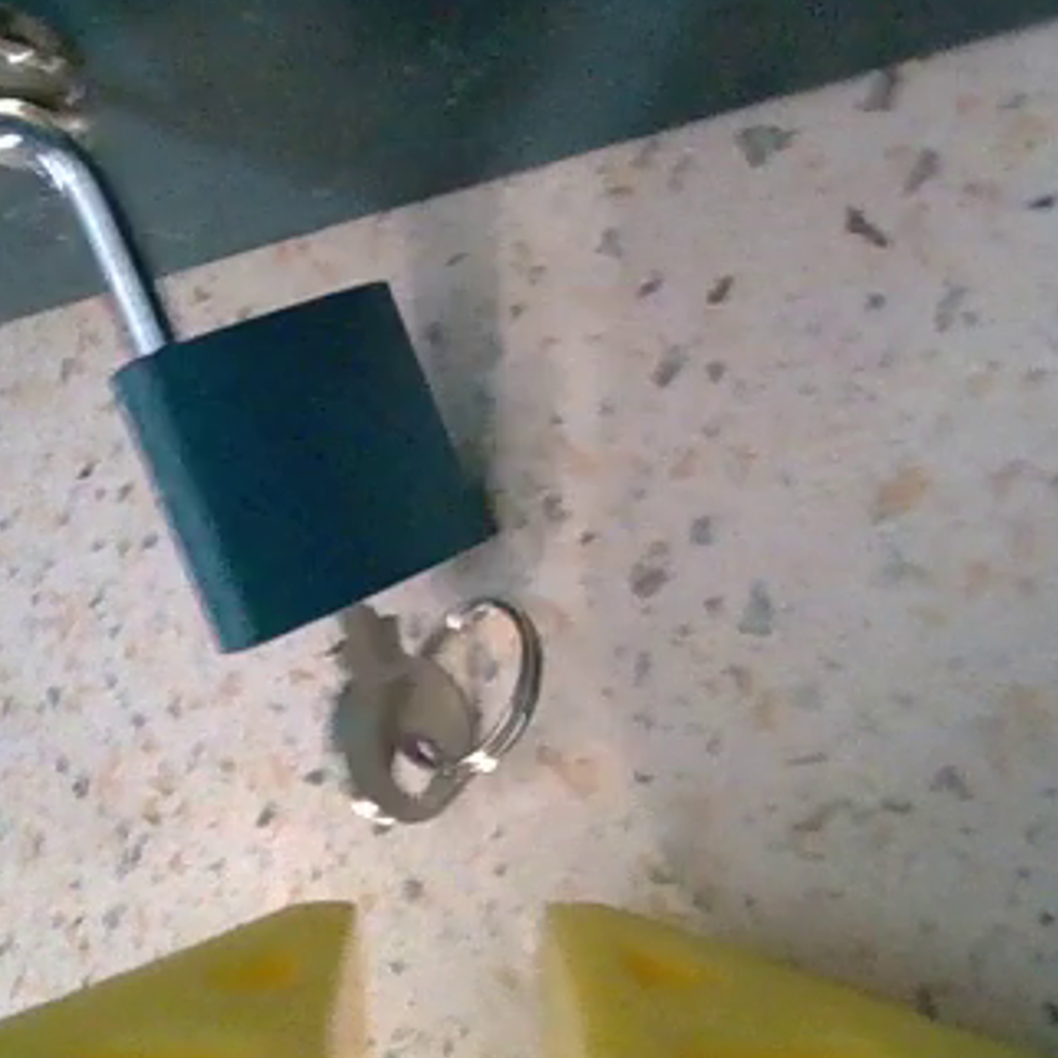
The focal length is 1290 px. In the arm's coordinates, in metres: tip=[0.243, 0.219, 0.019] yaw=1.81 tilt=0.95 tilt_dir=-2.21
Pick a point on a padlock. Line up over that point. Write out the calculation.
Padlock: at (310, 478)
Where the gripper would land: (563, 947)
Error right in the image ≈ -0.009 m
Error up in the image ≈ 0.036 m
Image right, in the arm's axes = (cos(yaw), sin(yaw)) = (cos(1.81), sin(1.81)) = (-0.237, 0.972)
Image up, in the arm's axes = (-sin(yaw), cos(yaw)) = (-0.972, -0.237)
Move = error right × image right + error up × image up = -0.009 × (-0.237, 0.972) + 0.036 × (-0.972, -0.237) = (-0.033, -0.017) m
Target = tip + move = (0.243, 0.219) + (-0.033, -0.017) = (0.210, 0.202) m
Length of the move = √((-0.033)² + (-0.017)²) = 0.037 m
Lined up before the move (within 0.02 m)? 0.037 ≥ 0.02, so no
